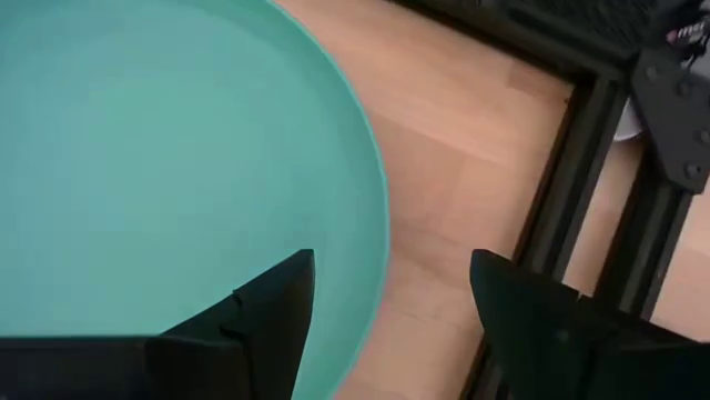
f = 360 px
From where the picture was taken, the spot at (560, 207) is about 0.194 m away.
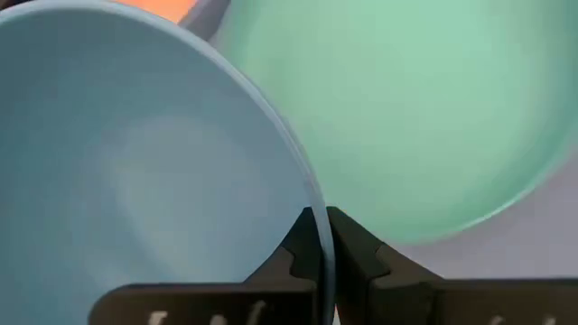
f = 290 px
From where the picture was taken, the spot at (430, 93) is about 0.210 m away.
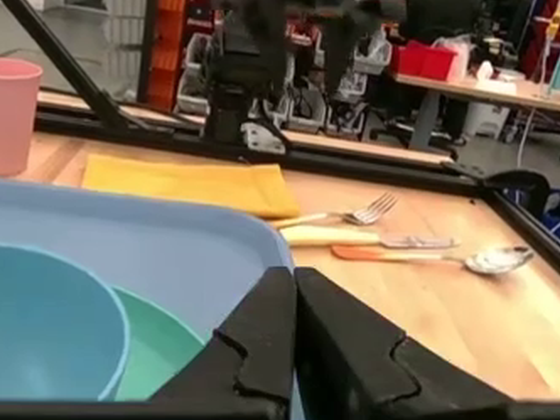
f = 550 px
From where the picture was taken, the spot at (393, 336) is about 0.075 m away.
